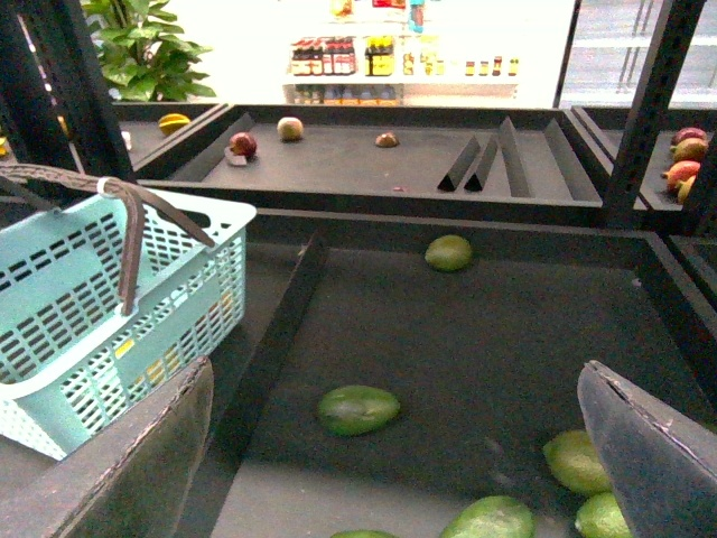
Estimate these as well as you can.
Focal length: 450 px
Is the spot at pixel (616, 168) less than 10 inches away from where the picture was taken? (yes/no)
No.

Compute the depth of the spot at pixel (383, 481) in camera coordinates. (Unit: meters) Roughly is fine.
0.50 meters.

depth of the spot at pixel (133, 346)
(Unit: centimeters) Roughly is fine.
46 centimeters.

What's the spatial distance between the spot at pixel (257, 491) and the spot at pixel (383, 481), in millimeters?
143 millimeters.

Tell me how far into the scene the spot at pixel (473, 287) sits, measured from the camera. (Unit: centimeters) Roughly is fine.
80 centimeters.

